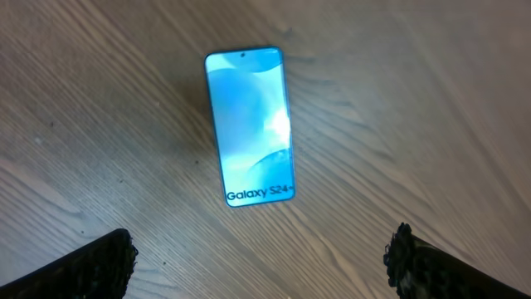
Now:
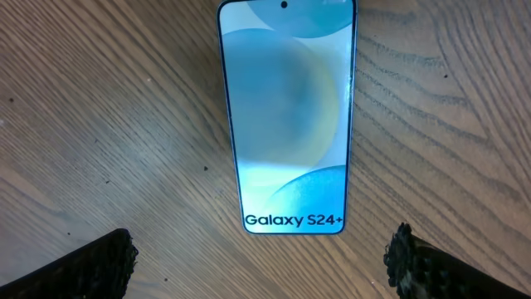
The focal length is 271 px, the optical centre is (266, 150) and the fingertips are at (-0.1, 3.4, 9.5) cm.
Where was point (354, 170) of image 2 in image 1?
[296, 153]
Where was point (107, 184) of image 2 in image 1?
[120, 183]
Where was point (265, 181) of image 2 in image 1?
[239, 165]
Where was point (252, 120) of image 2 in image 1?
[228, 123]
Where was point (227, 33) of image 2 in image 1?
[211, 71]
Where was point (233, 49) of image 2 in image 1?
[215, 81]
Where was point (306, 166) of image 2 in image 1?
[264, 151]
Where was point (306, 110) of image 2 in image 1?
[261, 114]
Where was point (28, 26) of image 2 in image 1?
[75, 73]
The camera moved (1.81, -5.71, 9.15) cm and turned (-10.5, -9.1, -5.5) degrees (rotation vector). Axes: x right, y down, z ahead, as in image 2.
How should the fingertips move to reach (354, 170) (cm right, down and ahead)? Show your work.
In image 1: (296, 153)
Lens distortion: small
Corrected for the turn = (296, 153) rotated by (10.5, 9.1, 5.5) degrees = (344, 107)
Parallax in y = 107 - 170 = -63 px
Pixels from centre = 107 - 150 = -43 px
Depth = (focal length * move down - pixels from centre * move ahead) / parallax = (271 * (-5.71) - (-43) * 9.15) / (-63) = (-1547.41 - (-393.45)) / (-63) = -1153.96 / (-63) = 18.3 cm
Right of the camera = (x - centre x) * depth / focal length = (354 - 266) * 18.3 / 271 = 5.9 cm
Down from the camera = (y - centre y) * depth / focal length = (170 - 150) * 18.3 / 271 = 1.4 cm
Offset = (right, down, depth) - fingertips = (5.9, 1.4, 18.3) - (-0.1, 3.4, 9.5) = (6.0, -2.0, 8.8) cm
Would the fingertips close on that exact spot? no
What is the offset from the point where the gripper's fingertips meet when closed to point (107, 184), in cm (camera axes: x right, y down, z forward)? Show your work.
In image 1: (120, 183)
Lens distortion: small
Corrected for the turn = (120, 183) rotated by (10.5, 9.1, 5.5) degrees = (172, 121)
Parallax in x = 172 - 107 = 65 px
Pixels from centre = 172 - 266 = -94 px
Depth = (focal length * move right - pixels from centre * move ahead) / parallax = (271 * 1.81 - (-94) * 9.15) / 65 = (490.51 - (-860.1)) / 65 = 1350.61 / 65 = 20.8 cm
Right of the camera ~ -12.4 cm
Down from the camera ~ 2.7 cm
Offset = (right, down, depth) - fingertips = (-12.4, 2.7, 20.8) - (-0.1, 3.4, 9.5) = (-12.3, -0.7, 11.3) cm
Would the fingertips close on that exact spot? no
